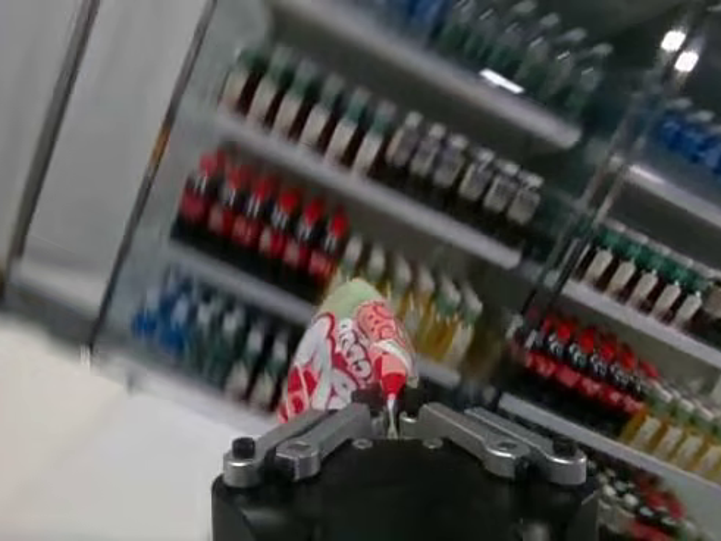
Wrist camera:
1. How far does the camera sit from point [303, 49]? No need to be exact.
146 cm
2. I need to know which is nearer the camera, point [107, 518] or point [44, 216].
point [107, 518]
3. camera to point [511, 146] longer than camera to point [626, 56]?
yes
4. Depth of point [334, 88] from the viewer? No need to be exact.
120 cm
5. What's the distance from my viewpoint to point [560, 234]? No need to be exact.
114 cm
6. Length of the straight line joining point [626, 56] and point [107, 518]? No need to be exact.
138 cm
